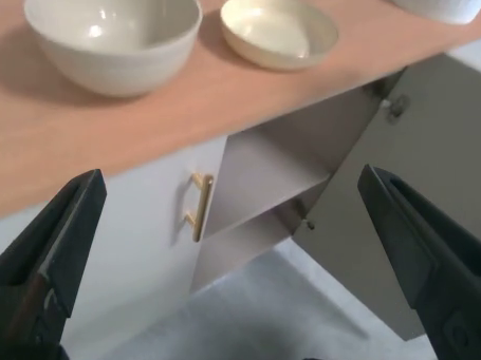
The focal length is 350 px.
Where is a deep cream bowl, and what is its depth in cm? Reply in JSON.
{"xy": [111, 41], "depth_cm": 36.2}
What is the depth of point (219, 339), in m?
0.97
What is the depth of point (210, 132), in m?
0.33
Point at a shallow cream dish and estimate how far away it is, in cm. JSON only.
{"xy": [280, 31], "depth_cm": 44.7}
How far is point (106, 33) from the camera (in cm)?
35.8
